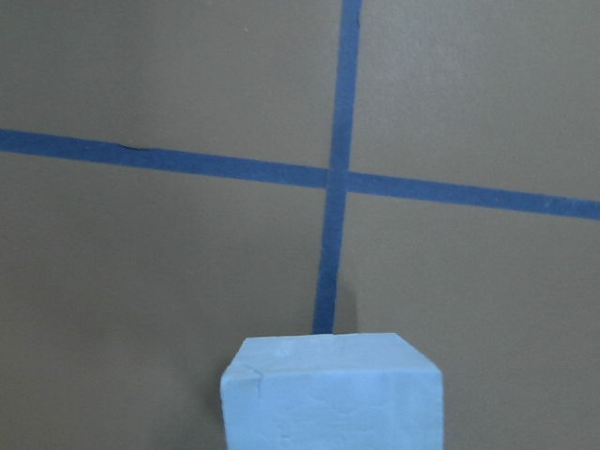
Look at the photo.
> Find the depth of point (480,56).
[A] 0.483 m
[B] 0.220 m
B
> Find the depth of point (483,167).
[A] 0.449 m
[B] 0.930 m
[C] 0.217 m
C
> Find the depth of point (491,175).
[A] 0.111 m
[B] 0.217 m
B
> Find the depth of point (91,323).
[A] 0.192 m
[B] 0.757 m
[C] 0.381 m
A
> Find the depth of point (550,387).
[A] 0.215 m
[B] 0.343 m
A
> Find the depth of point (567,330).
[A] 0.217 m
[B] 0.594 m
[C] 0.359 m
A
